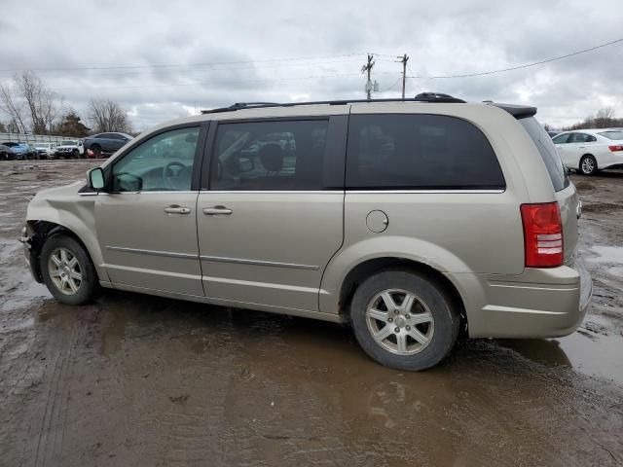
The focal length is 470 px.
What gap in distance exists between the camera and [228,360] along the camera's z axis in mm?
3475

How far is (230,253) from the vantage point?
3613mm

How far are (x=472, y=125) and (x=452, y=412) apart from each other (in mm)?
1762

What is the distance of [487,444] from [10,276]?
548 cm

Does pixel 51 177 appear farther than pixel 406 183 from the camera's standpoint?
Yes

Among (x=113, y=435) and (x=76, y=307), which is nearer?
(x=113, y=435)

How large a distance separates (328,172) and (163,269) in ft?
5.52

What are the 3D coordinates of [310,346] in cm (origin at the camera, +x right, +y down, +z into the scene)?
(-1, 88, 369)

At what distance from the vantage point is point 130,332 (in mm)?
3992

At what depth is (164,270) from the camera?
396 centimetres

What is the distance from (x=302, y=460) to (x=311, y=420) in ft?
1.15

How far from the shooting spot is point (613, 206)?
1022cm

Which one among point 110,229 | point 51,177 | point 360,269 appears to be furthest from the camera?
point 51,177

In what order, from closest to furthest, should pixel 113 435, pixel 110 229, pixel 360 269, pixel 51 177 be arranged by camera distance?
pixel 113 435
pixel 360 269
pixel 110 229
pixel 51 177

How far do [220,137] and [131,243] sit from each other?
3.97ft

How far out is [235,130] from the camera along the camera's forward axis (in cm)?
371

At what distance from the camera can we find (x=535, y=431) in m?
2.62

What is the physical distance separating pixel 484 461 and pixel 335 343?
1.54m

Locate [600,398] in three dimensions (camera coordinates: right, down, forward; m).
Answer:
(1.78, 1.02, 2.92)

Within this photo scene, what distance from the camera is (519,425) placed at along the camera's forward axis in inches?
105

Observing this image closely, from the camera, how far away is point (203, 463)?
7.90ft

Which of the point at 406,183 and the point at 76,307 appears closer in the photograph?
the point at 406,183

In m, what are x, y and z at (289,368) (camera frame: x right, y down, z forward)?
(-0.16, 0.96, 3.36)
